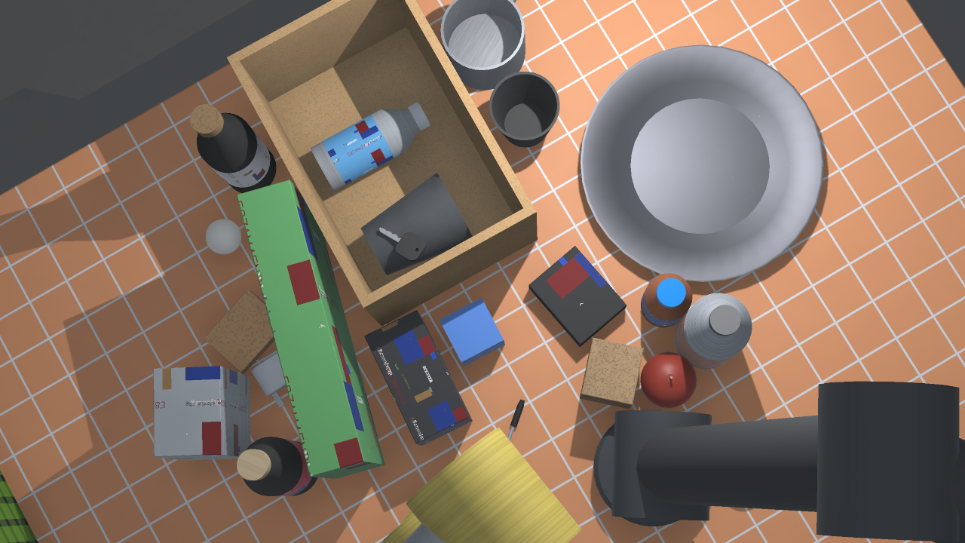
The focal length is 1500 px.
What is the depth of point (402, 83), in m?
1.714
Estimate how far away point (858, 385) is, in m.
0.999
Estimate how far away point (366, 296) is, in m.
1.511
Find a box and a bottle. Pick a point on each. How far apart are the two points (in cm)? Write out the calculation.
Box: pixel (611, 373), depth: about 158.2 cm
Bottle: pixel (275, 467), depth: about 146.9 cm
Gap across the image: about 35.0 cm
Depth gap = 158.2 - 146.9 = 11.3 cm
Straight-line distance = sqrt(gap across the image^2 + depth gap^2) = sqrt(35.0^2 + 11.3^2) = 36.8 cm
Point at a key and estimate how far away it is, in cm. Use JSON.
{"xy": [407, 244], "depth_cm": 160.2}
